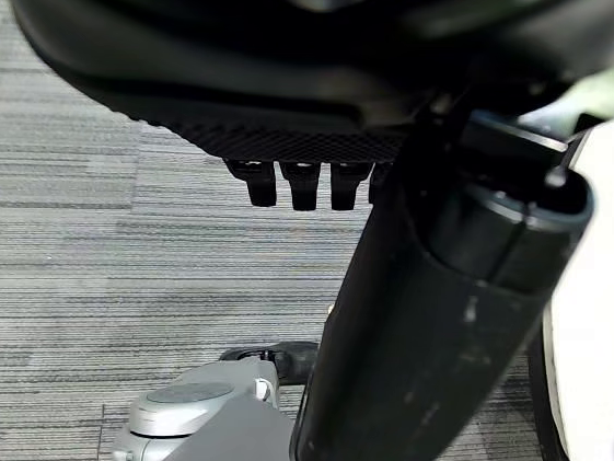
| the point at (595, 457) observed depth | 8.6 inches |
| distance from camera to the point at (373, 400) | 2.3 inches |
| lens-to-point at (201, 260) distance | 24.7 inches |
